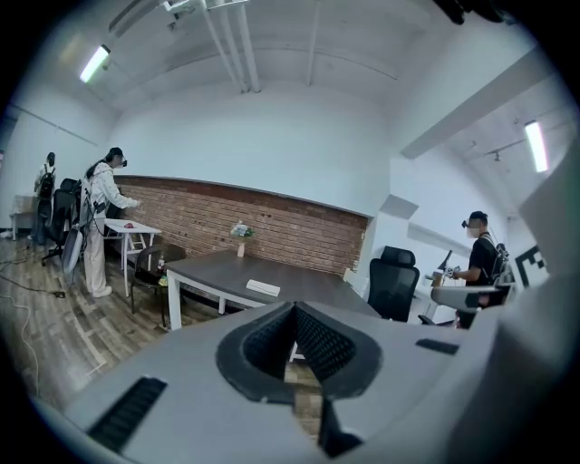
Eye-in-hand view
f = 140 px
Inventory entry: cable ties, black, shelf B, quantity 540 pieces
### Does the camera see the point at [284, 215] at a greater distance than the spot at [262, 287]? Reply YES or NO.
YES

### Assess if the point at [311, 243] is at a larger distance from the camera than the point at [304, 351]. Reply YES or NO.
YES

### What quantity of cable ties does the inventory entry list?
The entry lists 540 pieces of cable ties.

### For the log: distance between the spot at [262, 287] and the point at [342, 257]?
It's about 1.0 m.

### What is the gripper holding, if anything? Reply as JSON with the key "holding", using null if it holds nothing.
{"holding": null}

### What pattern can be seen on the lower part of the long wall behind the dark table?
It has a reddish-brown brick pattern.

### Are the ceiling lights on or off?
They are on.

